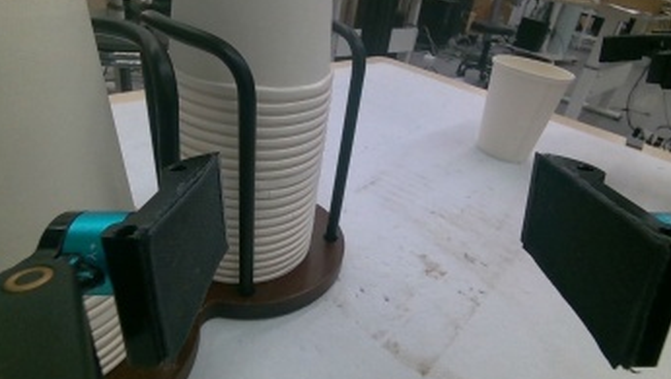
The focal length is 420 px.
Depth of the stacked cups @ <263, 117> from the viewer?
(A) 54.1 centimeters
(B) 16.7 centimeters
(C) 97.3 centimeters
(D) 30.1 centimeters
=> B
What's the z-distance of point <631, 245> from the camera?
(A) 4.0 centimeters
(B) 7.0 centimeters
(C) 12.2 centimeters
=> B
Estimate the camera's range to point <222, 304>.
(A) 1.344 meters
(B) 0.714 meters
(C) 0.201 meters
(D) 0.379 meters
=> C
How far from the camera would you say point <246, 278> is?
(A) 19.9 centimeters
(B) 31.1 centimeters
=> A
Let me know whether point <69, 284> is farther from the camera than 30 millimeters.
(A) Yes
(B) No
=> A
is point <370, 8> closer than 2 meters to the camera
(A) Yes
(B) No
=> A
